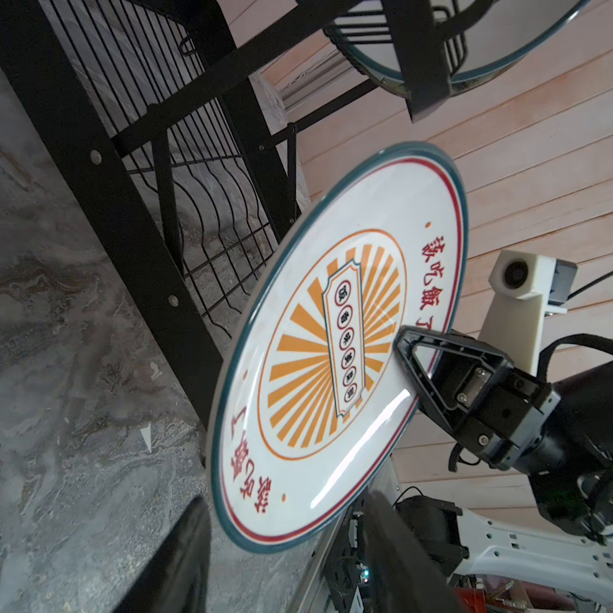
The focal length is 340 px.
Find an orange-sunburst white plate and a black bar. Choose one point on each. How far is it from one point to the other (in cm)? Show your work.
Orange-sunburst white plate: pixel (316, 397), depth ≈ 18.4 cm
Black bar: pixel (13, 24), depth ≈ 19.6 cm
Offset in the image plane ≈ 26.1 cm
Depth offset = 19.6 − 18.4 = 1.2 cm
Distance = √(offset in the image plane² + depth offset²) = √(26.1² + 1.2²) = 26.1 cm
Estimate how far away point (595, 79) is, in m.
0.586
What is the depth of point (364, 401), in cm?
23.0
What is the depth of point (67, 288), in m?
0.238
